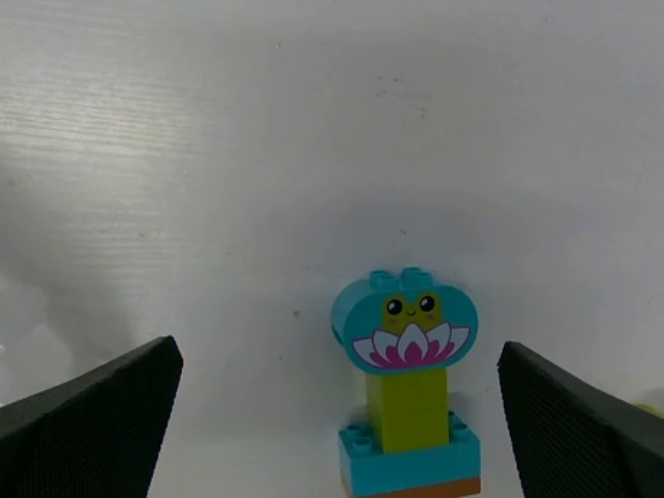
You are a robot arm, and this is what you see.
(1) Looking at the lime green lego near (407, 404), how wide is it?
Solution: 3.7 cm.
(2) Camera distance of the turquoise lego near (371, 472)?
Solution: 25.9 cm.
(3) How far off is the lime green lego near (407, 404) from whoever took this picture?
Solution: 25.8 cm.
